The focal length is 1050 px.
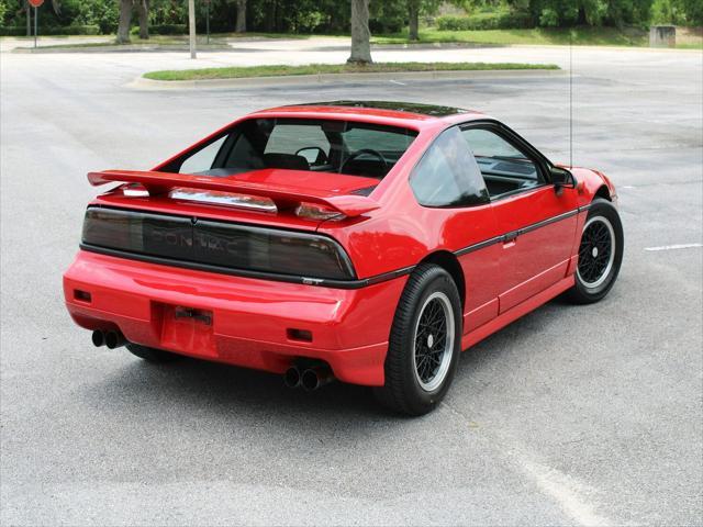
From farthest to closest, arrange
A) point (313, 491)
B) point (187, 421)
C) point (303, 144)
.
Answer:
point (303, 144)
point (187, 421)
point (313, 491)

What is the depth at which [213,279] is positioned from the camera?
4793 millimetres

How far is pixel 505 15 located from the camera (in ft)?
242

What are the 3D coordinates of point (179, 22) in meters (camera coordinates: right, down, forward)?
(-11.49, -16.11, 69.94)

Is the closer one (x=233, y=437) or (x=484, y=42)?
(x=233, y=437)

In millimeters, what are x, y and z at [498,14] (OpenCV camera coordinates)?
(10507, -17826, 75000)

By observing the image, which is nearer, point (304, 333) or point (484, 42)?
point (304, 333)

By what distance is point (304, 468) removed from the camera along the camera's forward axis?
4473 millimetres

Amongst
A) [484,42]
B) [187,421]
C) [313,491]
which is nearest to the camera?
[313,491]

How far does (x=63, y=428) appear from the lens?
4.92 metres

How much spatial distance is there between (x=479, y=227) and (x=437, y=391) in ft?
3.07

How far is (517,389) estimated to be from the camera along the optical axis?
18.2ft

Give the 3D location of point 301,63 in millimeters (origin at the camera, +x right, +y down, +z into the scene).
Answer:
(-1717, -6888, 35969)

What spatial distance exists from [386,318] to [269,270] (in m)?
0.57

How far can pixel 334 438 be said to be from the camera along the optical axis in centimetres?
483

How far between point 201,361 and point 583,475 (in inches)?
92.5

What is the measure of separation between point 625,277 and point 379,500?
14.7 feet

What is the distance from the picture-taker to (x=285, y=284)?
4.65 meters

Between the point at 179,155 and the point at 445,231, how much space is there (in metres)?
1.73

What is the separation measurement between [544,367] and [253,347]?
199cm

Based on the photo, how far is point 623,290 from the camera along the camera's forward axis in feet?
25.2

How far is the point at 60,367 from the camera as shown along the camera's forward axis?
19.1ft

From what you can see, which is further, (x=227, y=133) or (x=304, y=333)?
(x=227, y=133)
